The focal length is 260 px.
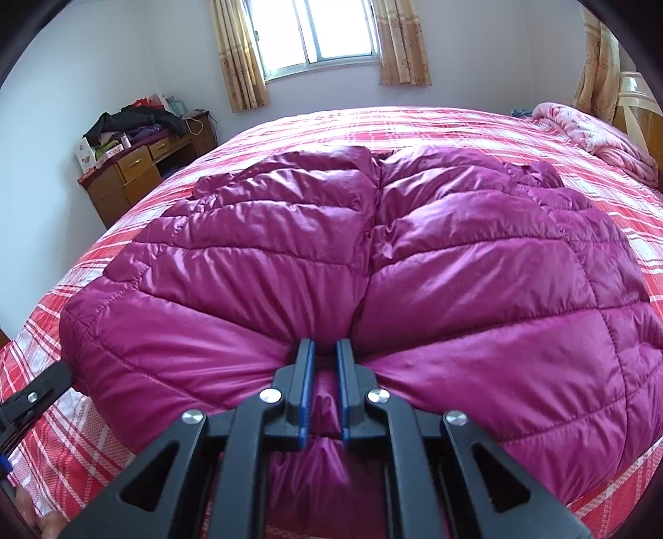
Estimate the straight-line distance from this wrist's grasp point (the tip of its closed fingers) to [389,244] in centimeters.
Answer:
7.1

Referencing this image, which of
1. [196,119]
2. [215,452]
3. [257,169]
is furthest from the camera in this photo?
[196,119]

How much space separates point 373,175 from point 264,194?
8.5cm

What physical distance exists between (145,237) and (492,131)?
2.540ft

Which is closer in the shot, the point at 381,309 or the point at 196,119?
the point at 381,309

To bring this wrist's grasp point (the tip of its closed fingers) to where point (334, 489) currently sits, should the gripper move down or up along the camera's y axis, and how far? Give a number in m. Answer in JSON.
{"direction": "down", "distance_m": 0.035}

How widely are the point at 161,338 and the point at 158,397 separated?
0.030 metres

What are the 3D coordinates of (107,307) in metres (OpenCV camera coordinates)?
(-0.137, 0.016, 0.116)

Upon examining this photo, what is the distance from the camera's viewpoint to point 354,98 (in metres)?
1.598

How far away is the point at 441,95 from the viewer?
137.8 centimetres

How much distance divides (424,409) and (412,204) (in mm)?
129

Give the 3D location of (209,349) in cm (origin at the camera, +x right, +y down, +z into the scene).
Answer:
(-5.3, 3.1, 10.6)

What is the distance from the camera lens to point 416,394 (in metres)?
0.087

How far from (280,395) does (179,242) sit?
5.38 inches

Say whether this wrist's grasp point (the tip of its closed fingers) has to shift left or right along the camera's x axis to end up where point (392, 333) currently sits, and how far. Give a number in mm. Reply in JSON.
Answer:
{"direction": "right", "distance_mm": 31}

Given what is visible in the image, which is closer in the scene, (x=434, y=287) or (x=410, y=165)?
(x=434, y=287)

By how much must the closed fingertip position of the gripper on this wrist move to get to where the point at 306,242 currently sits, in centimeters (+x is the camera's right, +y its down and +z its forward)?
(-1.1, -5.9, 1.1)

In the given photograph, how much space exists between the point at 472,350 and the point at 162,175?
2103 mm

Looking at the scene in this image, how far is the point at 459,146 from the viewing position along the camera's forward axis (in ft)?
1.250

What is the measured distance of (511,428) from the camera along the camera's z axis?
64 mm

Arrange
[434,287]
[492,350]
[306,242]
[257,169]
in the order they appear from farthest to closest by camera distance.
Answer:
[257,169]
[306,242]
[434,287]
[492,350]

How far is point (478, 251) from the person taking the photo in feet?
0.370

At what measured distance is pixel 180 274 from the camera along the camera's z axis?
0.134m

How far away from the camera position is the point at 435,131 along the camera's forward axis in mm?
479

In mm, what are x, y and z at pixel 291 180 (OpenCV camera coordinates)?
(-25, -76, 179)

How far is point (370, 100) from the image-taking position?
5.169ft
